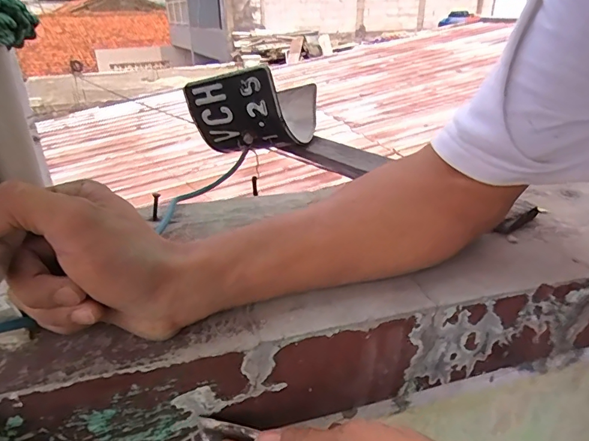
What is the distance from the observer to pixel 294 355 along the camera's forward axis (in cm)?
26.7

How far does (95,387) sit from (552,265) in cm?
32.3

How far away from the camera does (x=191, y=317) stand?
25.2 centimetres

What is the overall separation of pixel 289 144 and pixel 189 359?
0.36 metres

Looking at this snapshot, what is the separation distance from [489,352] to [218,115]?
37.2 centimetres

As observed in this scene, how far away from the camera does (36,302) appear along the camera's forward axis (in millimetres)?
219

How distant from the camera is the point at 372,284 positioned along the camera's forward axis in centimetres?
30.5

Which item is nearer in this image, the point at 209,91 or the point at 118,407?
the point at 118,407

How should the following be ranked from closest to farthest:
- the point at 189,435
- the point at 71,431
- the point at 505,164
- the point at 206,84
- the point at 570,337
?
the point at 71,431 < the point at 189,435 < the point at 505,164 < the point at 570,337 < the point at 206,84

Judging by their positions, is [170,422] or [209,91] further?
[209,91]

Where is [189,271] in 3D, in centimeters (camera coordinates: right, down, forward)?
(-5.9, 2.8, 24.2)

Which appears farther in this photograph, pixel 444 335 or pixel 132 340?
pixel 444 335

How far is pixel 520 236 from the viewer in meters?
0.37

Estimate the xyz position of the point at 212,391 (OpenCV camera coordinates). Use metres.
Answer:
(-0.050, 0.104, 0.262)

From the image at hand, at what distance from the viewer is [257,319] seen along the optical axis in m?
0.28

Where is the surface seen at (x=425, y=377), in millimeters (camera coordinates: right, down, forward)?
(95, 114, 314)

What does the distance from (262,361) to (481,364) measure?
0.17 metres

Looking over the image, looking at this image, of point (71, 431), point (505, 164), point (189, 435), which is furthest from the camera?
point (505, 164)

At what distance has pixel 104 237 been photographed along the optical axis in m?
0.21

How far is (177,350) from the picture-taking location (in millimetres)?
249

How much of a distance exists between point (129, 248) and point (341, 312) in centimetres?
13.7

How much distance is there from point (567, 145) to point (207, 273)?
0.823ft

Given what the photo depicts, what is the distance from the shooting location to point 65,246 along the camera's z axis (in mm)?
204
